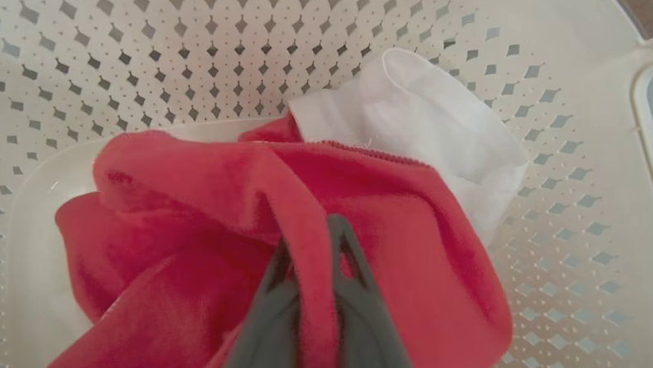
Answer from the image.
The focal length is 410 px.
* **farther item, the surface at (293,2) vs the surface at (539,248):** the surface at (539,248)
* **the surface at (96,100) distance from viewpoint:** 200 millimetres
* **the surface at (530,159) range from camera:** 204 millimetres
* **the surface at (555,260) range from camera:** 193 millimetres
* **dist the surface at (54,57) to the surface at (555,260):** 247 millimetres
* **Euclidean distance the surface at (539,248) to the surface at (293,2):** 165 millimetres
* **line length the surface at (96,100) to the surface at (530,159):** 221 millimetres
